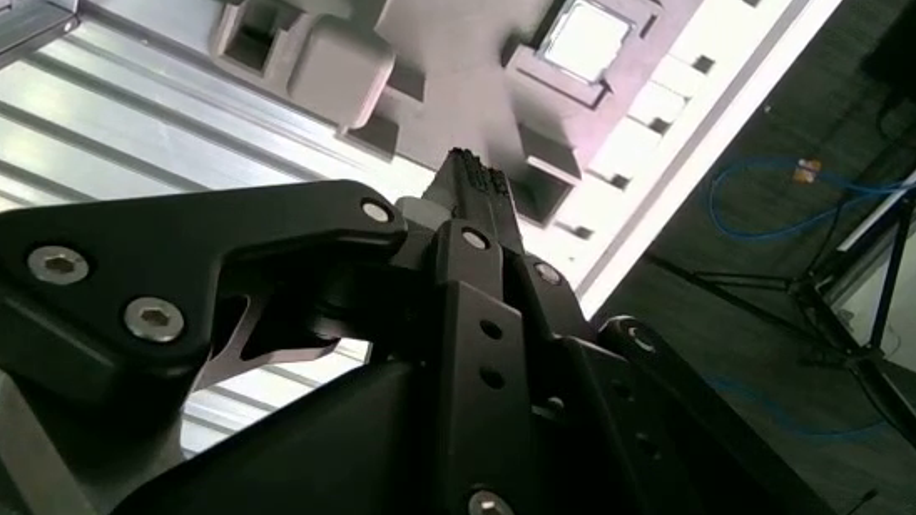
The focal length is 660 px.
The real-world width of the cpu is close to 3.6 centimeters.
